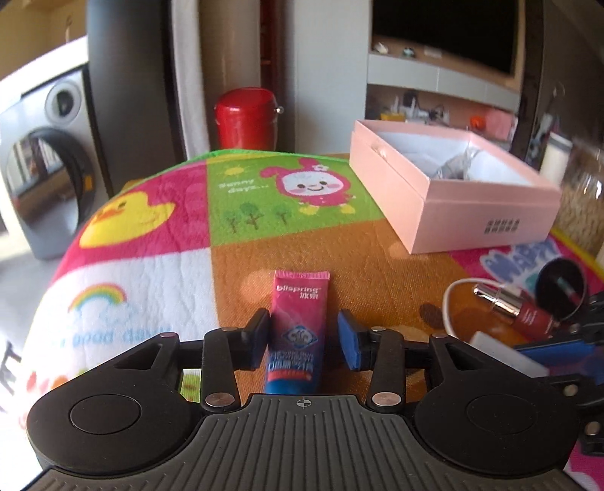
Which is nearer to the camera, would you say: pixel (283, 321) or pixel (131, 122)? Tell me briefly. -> Should be pixel (283, 321).
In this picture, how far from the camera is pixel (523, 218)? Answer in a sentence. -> Pixel (523, 218) sits about 21.8 cm away.
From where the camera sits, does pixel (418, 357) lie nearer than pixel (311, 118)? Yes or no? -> yes
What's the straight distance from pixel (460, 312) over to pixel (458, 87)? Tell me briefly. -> Around 241.4 cm.
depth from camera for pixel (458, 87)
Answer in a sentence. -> I'd estimate 179.0 cm.
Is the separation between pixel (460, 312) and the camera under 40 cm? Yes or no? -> yes
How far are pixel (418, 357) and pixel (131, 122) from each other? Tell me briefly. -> Best guess: 129.6 cm.
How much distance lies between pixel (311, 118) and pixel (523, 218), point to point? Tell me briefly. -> Looks like 165.8 cm.
